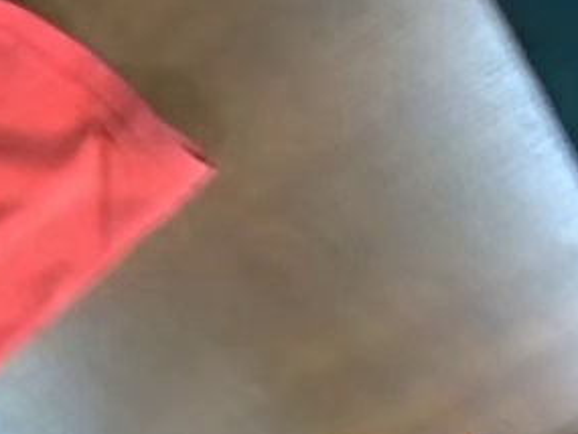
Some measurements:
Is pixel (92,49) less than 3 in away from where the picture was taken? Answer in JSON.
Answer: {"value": false}
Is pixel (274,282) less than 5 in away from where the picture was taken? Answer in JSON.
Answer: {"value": false}
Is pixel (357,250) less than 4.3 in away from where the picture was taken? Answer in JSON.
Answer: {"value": false}
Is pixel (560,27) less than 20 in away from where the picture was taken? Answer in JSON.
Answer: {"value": true}
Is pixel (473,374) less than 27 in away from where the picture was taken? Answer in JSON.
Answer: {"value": true}
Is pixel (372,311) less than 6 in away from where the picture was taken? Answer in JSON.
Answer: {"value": false}
